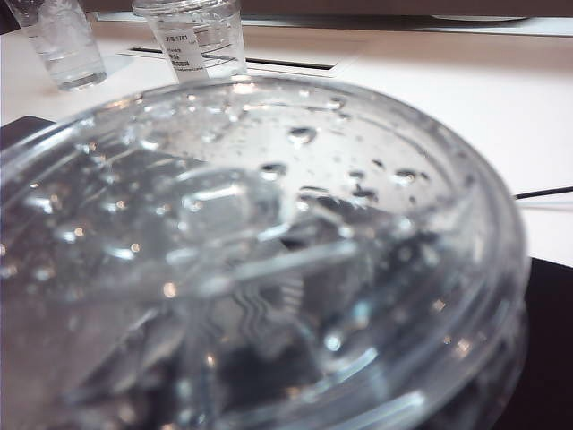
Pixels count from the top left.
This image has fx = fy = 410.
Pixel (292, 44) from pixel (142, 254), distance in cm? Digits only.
40.5
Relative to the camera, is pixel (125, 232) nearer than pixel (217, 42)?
Yes.
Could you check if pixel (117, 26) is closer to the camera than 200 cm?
Yes.
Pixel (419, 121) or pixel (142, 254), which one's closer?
pixel (142, 254)
